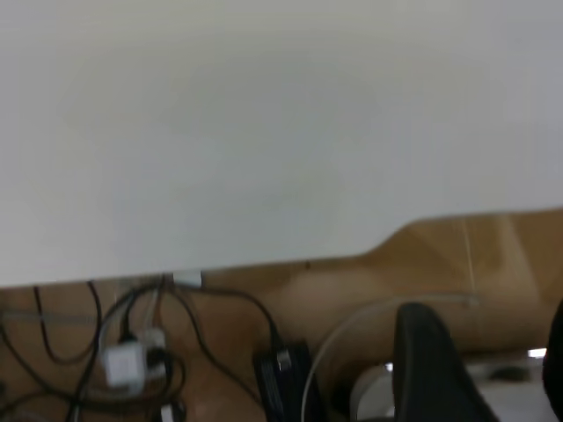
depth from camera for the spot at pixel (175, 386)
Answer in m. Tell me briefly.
The camera is 1.28 meters from the spot at pixel (175, 386).
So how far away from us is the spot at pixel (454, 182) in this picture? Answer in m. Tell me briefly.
Maybe 0.45 meters.
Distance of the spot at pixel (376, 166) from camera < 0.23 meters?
Nope.
